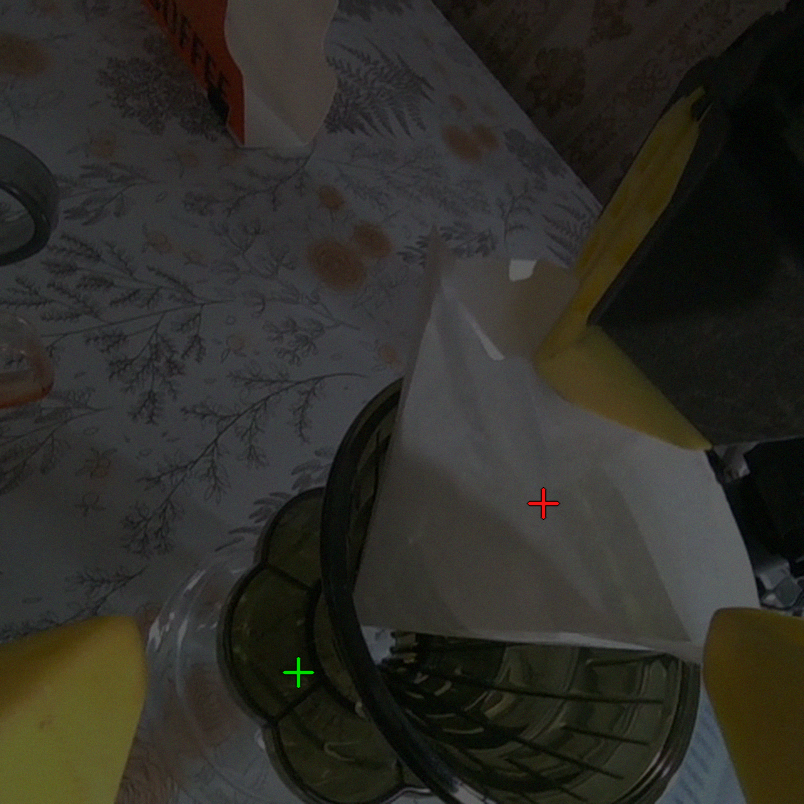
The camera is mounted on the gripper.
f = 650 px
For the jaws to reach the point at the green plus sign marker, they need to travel 0.034 metres to the left, 0.073 metres down and 0.059 metres forward.
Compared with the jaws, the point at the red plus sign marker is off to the right.
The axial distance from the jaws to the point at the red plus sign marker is 0.040 metres.
